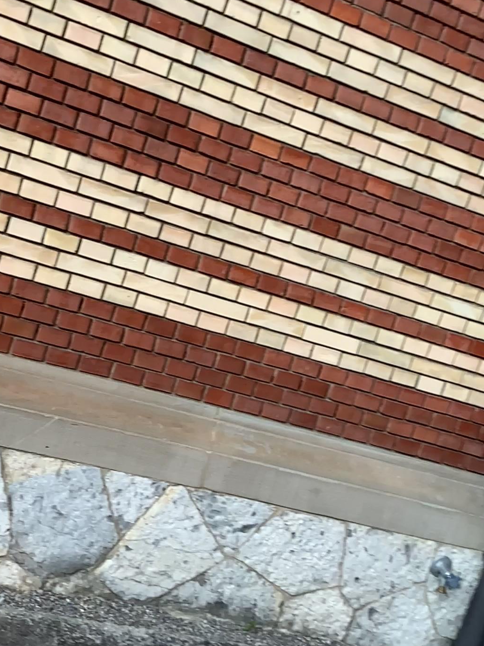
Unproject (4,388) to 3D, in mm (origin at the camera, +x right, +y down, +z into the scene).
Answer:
(-867, 239, 2766)

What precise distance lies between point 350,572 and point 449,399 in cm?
85

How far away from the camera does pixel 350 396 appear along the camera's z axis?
10.3 ft

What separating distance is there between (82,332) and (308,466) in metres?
1.07

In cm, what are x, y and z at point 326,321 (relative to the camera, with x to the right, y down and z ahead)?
(34, -1, 304)

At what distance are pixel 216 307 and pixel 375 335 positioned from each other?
2.25 feet

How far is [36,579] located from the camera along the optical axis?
289 centimetres

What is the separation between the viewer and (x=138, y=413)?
9.52 ft

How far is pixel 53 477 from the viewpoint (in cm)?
282

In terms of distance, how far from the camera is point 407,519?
321 centimetres

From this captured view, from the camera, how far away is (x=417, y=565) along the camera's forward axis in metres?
3.28

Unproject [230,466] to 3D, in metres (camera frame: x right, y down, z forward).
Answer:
(-0.05, 0.57, 2.99)

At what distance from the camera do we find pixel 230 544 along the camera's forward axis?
3.05 metres

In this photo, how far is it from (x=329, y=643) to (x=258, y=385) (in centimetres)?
113

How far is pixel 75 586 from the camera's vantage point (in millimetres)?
2923

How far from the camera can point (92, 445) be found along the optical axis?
9.32 ft
